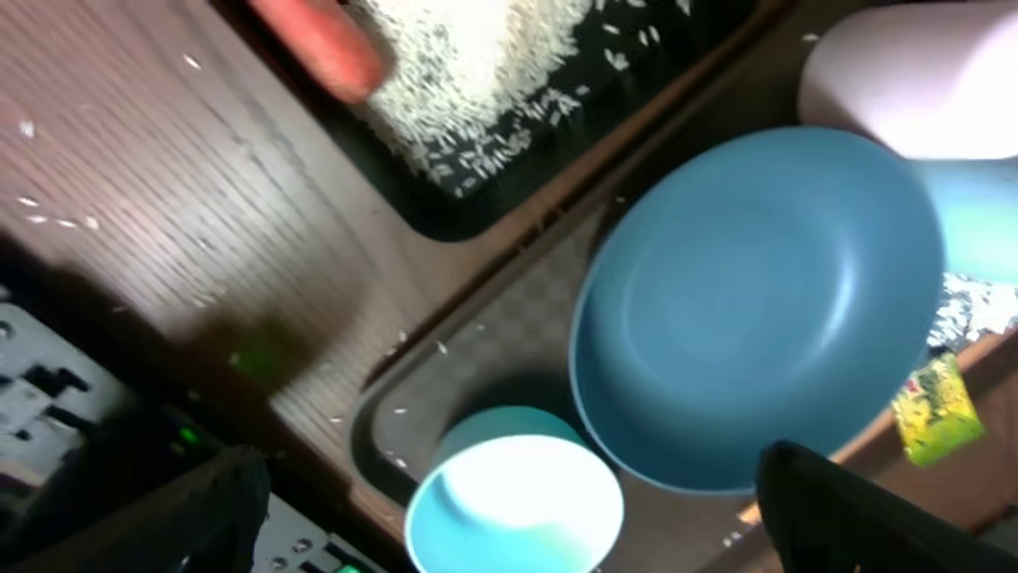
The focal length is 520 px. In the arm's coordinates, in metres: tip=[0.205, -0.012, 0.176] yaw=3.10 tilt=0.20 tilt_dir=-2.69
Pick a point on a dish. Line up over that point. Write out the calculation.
Dish: at (764, 303)
Going straight down, the gripper lands at: (450, 232)
Error right in the picture ≈ 0.185 m
Error up in the picture ≈ -0.051 m
Picture right, in the arm's axes = (cos(yaw), sin(yaw)) = (cos(3.10), sin(3.10)) = (-0.999, 0.042)
Picture up, in the arm's axes = (-sin(yaw), cos(yaw)) = (-0.042, -0.999)
Move = error right · picture right + error up · picture up = 0.185 · (-0.999, 0.042) + (-0.051) · (-0.042, -0.999) = (-0.183, 0.059) m
Target = tip + move = (0.205, -0.012) + (-0.183, 0.059) = (0.022, 0.047) m
Length of the move = √((-0.183)² + 0.059²) = 0.192 m
Lined up before the move (within 0.02 m)? 0.192 ≥ 0.02, so no
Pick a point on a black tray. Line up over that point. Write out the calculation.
Black tray: at (476, 201)
Going straight down, the gripper lands at: (450, 232)
Error right in the picture ≈ 0.014 m
Error up in the picture ≈ 0.013 m
Picture right, in the arm's axes = (cos(yaw), sin(yaw)) = (cos(3.10), sin(3.10)) = (-0.999, 0.042)
Picture up, in the arm's axes = (-sin(yaw), cos(yaw)) = (-0.042, -0.999)
Move = error right · picture right + error up · picture up = 0.014 · (-0.999, 0.042) + 0.013 · (-0.042, -0.999) = (-0.015, -0.012) m
Target = tip + move = (0.205, -0.012) + (-0.015, -0.012) = (0.190, -0.024) m
Length of the move = √((-0.015)² + (-0.012)²) = 0.019 m
Lined up before the move (within 0.02 m)? 0.019 < 0.02, so yes
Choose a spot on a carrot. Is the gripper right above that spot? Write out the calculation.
Carrot: at (318, 38)
Going straight down, the gripper lands at: (450, 232)
Error right in the picture ≈ -0.051 m
Error up in the picture ≈ 0.085 m
Picture right, in the arm's axes = (cos(yaw), sin(yaw)) = (cos(3.10), sin(3.10)) = (-0.999, 0.042)
Picture up, in the arm's axes = (-sin(yaw), cos(yaw)) = (-0.042, -0.999)
Move = error right · picture right + error up · picture up = -0.051 · (-0.999, 0.042) + 0.085 · (-0.042, -0.999) = (0.047, -0.087) m
Target = tip + move = (0.205, -0.012) + (0.047, -0.087) = (0.252, -0.099) m
Length of the move = √(0.047² + (-0.087)²) = 0.099 m
Lined up (within 0.02 m)? 0.099 ≥ 0.02, so no
